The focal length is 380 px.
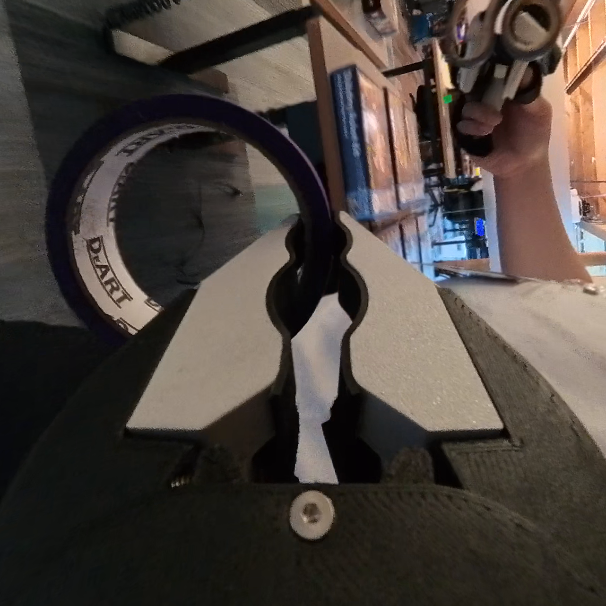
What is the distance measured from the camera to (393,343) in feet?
0.27

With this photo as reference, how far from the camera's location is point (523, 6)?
25.4 cm

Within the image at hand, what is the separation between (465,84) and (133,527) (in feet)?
1.35

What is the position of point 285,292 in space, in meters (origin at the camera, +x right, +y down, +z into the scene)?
(-0.004, -0.004, 0.104)

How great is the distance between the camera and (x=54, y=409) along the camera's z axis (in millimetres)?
194

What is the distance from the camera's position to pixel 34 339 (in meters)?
0.22

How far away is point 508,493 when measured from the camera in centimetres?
5.9

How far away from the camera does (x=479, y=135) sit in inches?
14.65

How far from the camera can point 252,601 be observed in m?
0.05

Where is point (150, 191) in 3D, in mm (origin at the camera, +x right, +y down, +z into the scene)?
(-490, -376, 1220)

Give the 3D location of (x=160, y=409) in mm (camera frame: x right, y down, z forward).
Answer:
(-25, 18, 73)

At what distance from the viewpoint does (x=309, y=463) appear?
0.797 feet

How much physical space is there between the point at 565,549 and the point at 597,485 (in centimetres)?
1.2

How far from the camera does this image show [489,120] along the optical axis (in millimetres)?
355

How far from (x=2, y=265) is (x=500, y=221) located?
1006 millimetres
